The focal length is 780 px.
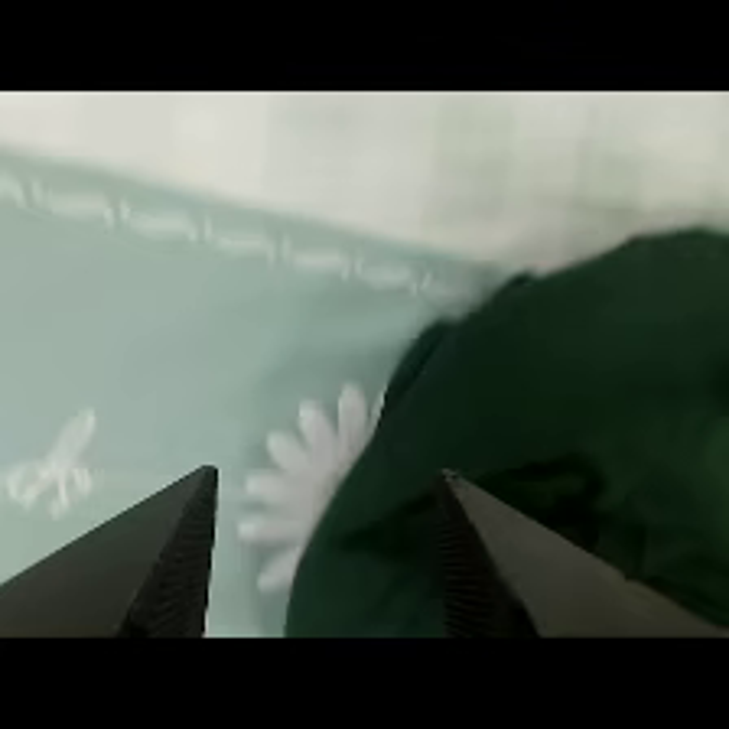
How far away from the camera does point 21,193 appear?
0.308 m

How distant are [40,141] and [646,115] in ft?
0.973

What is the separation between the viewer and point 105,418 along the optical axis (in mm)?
319

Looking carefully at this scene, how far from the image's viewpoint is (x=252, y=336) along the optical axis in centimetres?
33.8

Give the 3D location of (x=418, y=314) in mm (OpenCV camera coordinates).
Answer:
(36, -29, 363)

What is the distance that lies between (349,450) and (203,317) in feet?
0.288

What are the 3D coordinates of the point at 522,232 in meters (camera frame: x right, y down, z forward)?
(0.089, -0.070, 0.381)

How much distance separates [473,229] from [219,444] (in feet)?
0.514

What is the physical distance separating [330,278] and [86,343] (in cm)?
10.8

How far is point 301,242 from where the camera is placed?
34.6cm

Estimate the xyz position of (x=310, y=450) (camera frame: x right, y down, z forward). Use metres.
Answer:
(-0.013, 0.033, 0.346)

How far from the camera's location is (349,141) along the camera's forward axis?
1.163ft

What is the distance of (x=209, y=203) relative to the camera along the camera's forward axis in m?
0.333

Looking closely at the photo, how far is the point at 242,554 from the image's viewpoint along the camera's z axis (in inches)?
13.29

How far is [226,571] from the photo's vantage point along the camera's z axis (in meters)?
0.336

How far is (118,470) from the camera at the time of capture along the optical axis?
1.051 feet

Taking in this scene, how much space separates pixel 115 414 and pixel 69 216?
8.2 centimetres

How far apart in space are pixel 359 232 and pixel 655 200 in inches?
6.53
